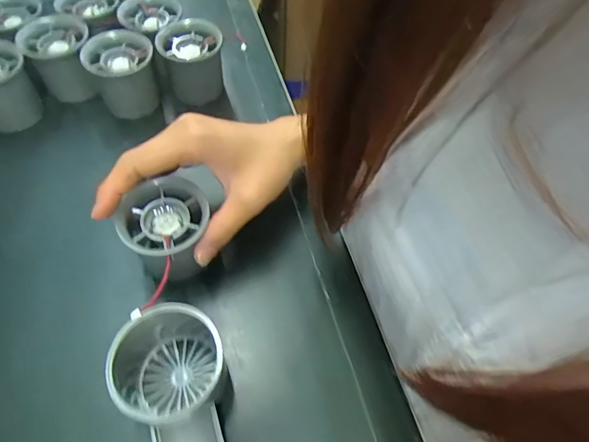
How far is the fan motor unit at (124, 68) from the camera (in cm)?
35.0
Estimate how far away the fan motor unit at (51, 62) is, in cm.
35.4
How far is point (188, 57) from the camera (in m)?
0.338
